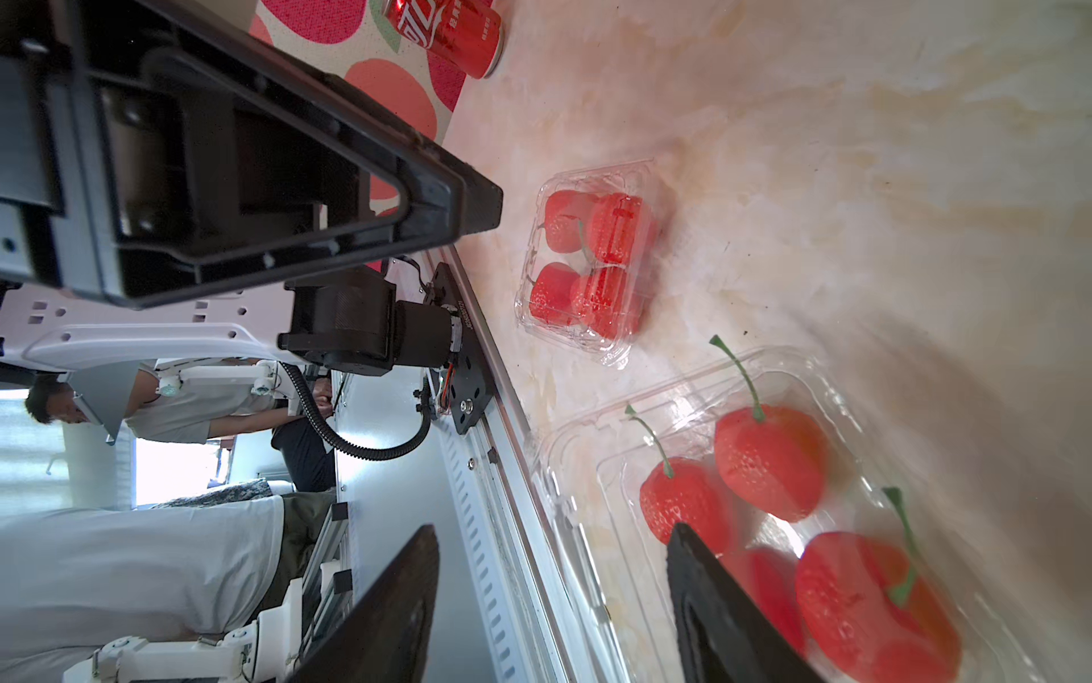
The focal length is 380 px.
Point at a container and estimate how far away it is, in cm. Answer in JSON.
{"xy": [620, 544], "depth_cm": 22.0}
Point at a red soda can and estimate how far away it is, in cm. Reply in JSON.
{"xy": [456, 29], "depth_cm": 39.6}
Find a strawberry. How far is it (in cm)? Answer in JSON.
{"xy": [551, 292], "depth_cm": 24.8}
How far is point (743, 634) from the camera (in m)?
0.065
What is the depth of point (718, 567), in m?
0.080
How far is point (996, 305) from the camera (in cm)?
12.2
